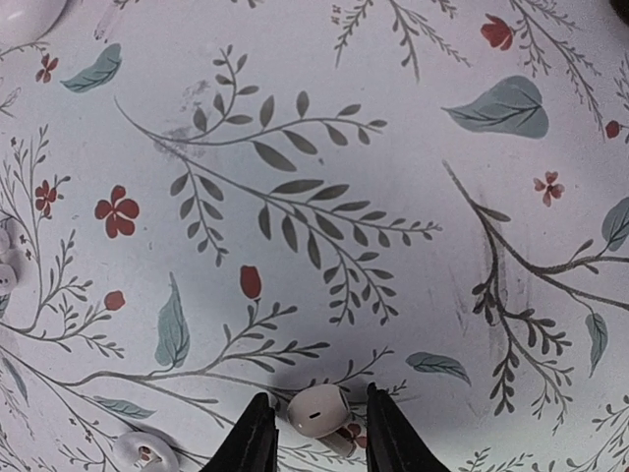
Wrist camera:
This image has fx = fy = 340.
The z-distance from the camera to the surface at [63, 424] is 0.107 m.
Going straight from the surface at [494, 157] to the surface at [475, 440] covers 0.096 m.
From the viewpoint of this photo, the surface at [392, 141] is 0.085 m away.
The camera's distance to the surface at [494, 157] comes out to 0.083 m.
